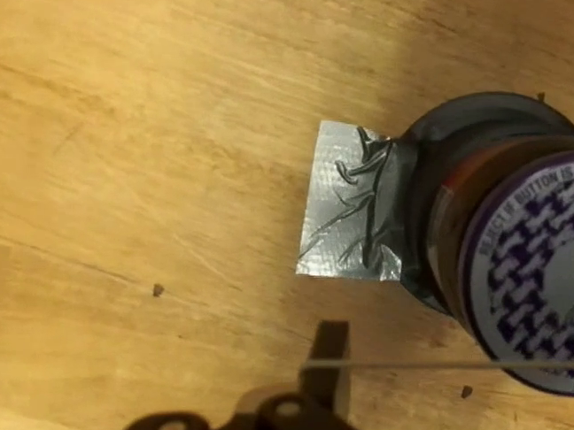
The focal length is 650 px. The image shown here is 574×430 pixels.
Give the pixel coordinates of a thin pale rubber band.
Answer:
(417, 365)

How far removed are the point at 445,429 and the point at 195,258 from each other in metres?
0.145

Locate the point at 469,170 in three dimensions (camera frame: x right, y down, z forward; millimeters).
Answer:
(57, -14, 200)

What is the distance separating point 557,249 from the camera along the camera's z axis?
0.515 ft

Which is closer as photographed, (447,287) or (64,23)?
(447,287)

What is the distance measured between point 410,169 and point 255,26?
90 mm

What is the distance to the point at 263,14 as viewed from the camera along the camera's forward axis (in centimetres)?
28.9

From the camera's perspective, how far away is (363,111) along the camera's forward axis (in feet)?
0.948

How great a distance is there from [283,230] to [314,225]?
0.014 m

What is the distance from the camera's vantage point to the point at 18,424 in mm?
326

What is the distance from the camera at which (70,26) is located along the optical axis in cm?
29.8

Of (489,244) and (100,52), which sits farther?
(100,52)

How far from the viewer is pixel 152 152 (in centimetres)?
30.2

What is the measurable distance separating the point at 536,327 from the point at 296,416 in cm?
7.9

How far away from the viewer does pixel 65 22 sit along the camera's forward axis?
0.979 ft

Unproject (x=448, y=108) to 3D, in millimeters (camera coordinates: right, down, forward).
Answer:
(71, -47, 283)

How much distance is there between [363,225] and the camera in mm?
294

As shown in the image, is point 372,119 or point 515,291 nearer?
point 515,291
